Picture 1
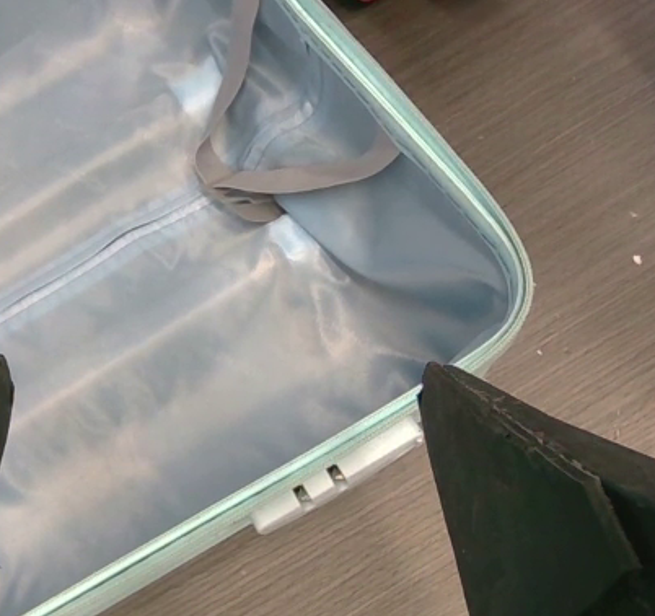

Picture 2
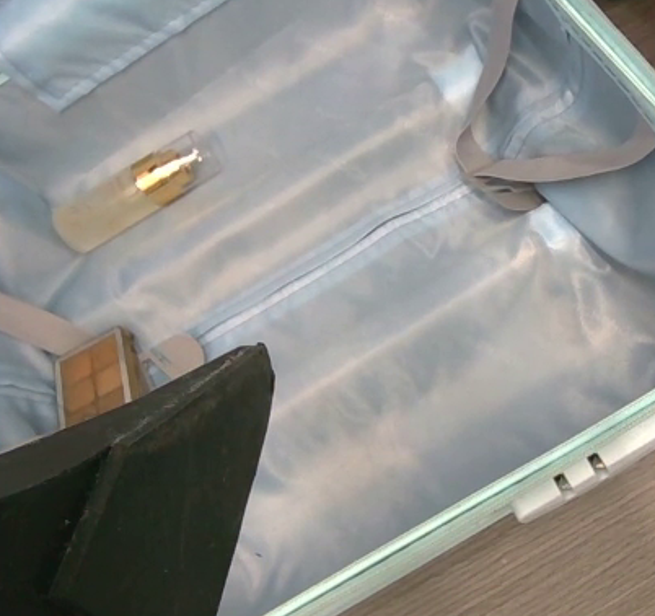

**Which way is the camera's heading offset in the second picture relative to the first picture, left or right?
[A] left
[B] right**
A

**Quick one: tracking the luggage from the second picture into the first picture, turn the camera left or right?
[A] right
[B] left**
B

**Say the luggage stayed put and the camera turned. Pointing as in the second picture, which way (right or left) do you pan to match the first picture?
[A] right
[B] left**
A

